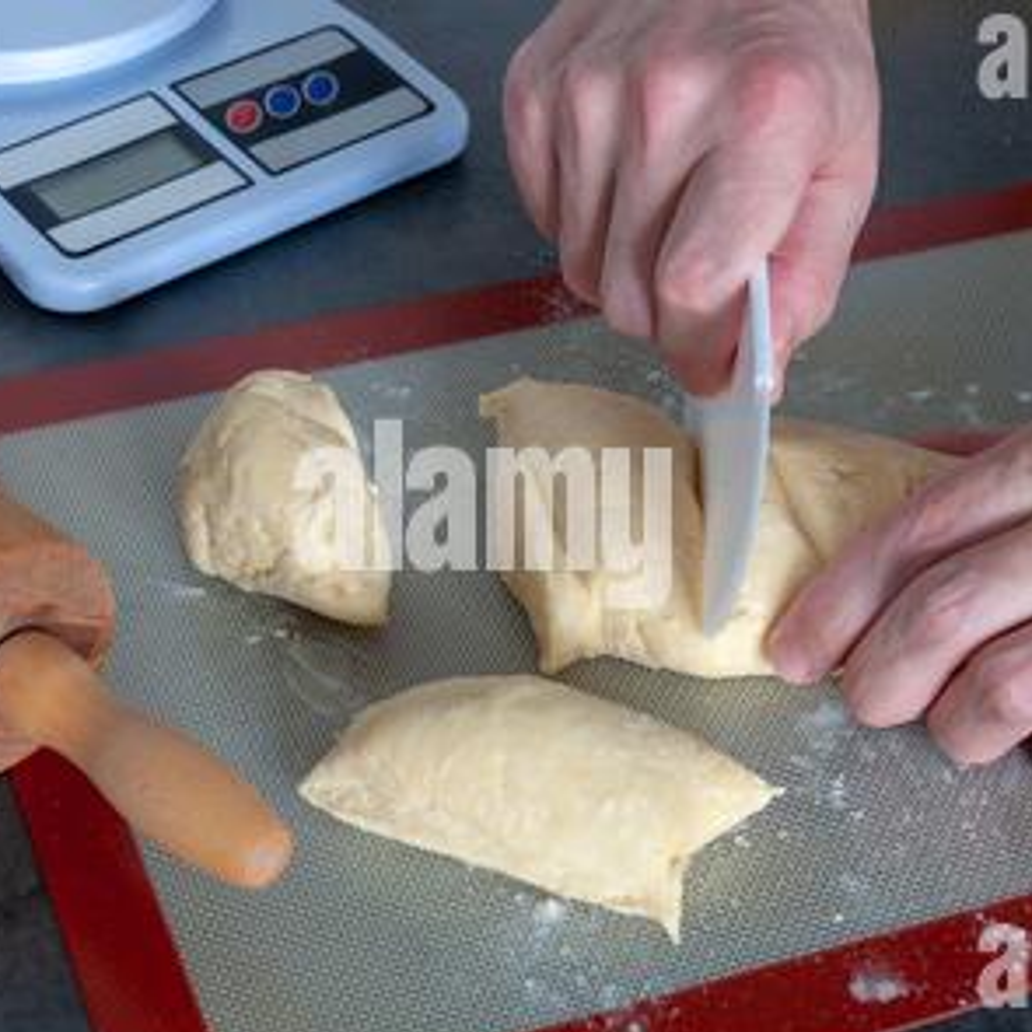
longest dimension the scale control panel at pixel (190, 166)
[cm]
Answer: The length of the scale control panel at pixel (190, 166) is about 13.7 centimeters.
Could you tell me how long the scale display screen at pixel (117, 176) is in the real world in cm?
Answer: The longest measurement of the scale display screen at pixel (117, 176) is around 5.5 centimeters.
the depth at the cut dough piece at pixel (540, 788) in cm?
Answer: The distance between the lens and the cut dough piece at pixel (540, 788) is 84.0 centimeters.
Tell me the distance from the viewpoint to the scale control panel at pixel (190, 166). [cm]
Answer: The distance between the camera and the scale control panel at pixel (190, 166) comes out to 104.1 centimeters.
